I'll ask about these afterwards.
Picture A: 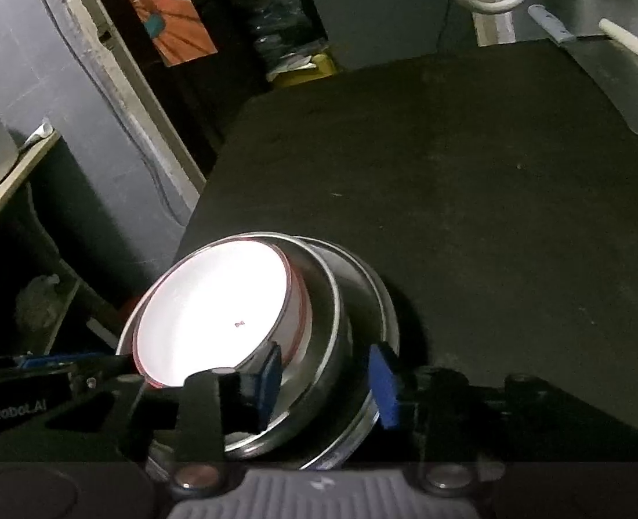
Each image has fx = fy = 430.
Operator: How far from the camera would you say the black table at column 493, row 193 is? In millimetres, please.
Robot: 278 mm
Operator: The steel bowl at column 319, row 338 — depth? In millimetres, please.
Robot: 168 mm
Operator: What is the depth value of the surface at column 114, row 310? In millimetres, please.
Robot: 1200 mm
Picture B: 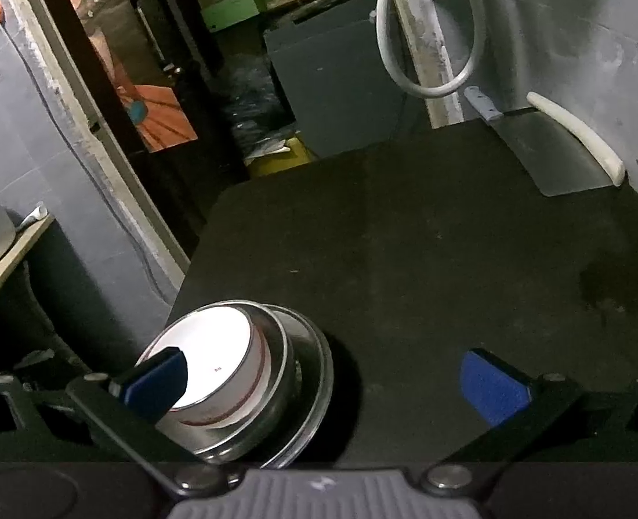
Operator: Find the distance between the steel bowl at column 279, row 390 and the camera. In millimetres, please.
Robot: 245 mm
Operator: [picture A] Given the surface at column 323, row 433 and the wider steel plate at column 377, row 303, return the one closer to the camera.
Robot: the surface at column 323, row 433
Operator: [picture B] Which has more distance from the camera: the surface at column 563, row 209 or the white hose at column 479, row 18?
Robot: the white hose at column 479, row 18
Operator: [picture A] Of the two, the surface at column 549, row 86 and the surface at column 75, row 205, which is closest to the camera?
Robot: the surface at column 549, row 86
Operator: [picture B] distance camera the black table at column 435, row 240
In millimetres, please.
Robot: 374 mm
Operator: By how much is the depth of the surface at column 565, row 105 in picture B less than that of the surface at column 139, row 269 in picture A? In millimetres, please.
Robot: 772 mm
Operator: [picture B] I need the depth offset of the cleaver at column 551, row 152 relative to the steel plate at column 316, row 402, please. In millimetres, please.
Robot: 149 mm
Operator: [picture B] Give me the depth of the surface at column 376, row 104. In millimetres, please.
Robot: 1097 mm
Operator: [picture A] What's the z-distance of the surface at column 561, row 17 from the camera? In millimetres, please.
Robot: 519 mm
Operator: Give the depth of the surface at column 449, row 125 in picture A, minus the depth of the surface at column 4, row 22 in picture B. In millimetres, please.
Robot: -299 mm
